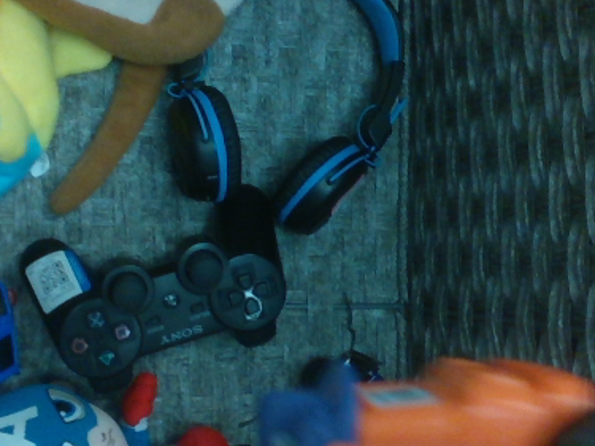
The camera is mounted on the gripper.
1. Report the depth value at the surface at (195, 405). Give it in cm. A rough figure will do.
28
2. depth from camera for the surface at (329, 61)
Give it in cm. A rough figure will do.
29
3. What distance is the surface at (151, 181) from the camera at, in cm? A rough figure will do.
27
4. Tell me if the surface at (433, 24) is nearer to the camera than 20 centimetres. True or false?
False
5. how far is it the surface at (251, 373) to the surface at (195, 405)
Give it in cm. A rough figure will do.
2
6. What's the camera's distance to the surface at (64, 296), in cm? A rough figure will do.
25
